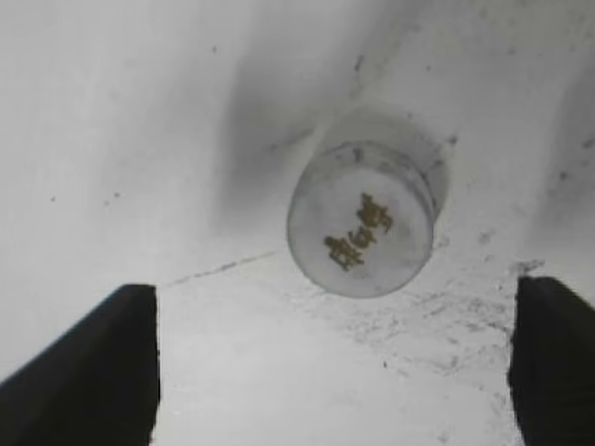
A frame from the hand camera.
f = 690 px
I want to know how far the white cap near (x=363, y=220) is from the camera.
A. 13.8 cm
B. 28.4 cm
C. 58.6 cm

A

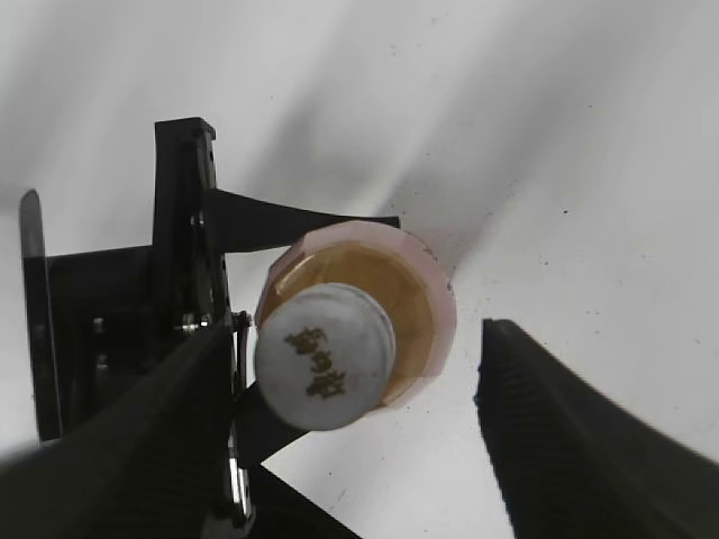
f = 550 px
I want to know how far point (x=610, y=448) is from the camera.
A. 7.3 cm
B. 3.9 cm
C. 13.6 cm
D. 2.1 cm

A

